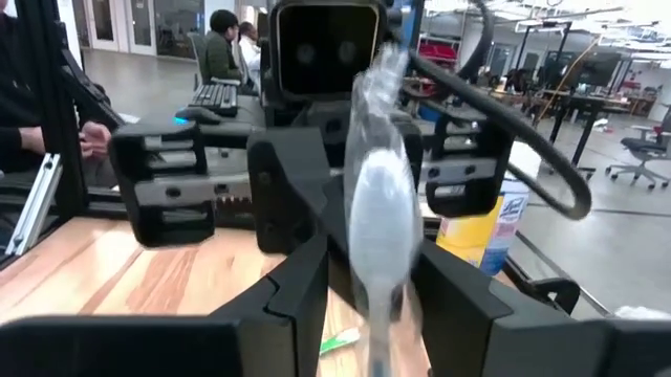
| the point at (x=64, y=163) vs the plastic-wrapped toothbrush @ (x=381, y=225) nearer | the plastic-wrapped toothbrush @ (x=381, y=225) |
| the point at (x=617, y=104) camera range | 4688 mm |
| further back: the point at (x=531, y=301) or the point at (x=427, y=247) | the point at (x=427, y=247) |
